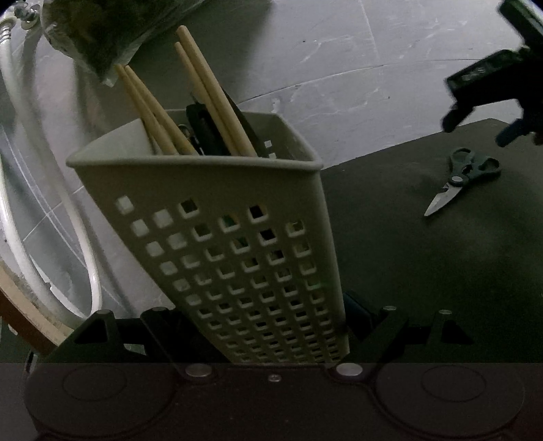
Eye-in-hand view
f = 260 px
What's the 3D distance pixel <276, 54> to pixel <427, 127>? A rough figure will do. Answer: 29 cm
What's the 3D distance pixel <288, 361> to pixel <315, 192>? A rough figure will do. Answer: 10 cm
What's the 3D distance pixel <306, 305> to pixel <163, 259>? A rough figure will do. Answer: 6 cm
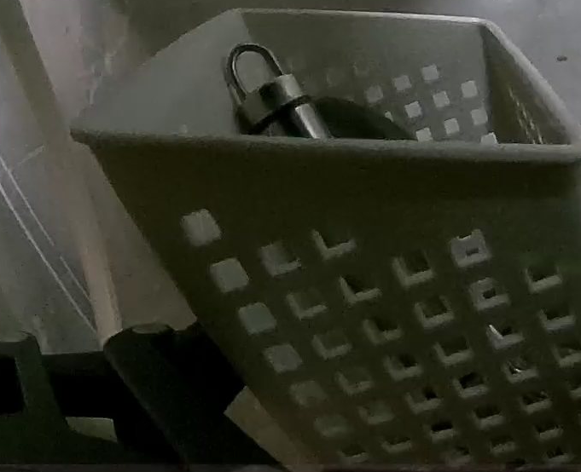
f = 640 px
What's the 3D distance pixel <6, 43> to pixel <72, 316>? A rough figure will do. Answer: 22 cm
What's the 3D distance pixel <409, 58> to pixel <14, 123>? A rough figure will do. Answer: 37 cm
What's the 3D distance pixel <99, 302> to pixel <79, 204>? A rough figure will do. Answer: 7 cm
